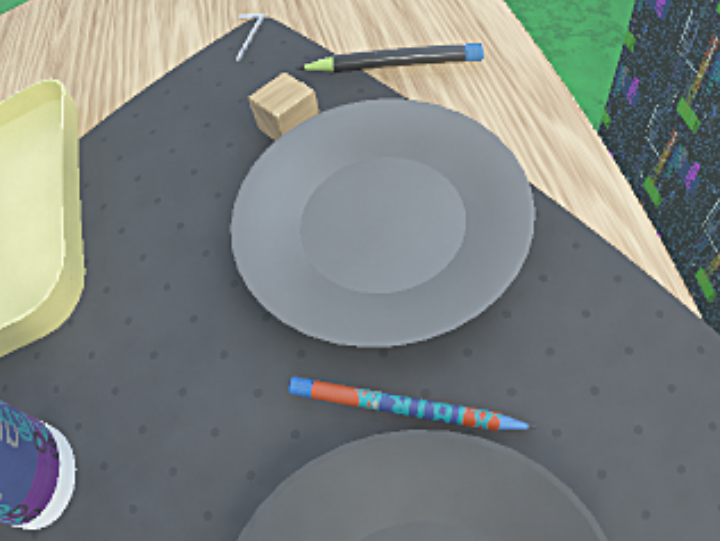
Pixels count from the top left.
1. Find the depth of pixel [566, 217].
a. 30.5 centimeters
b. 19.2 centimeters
a
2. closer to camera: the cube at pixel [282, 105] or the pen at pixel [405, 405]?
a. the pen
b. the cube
a
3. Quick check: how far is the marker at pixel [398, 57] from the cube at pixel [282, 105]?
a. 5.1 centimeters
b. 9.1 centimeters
b
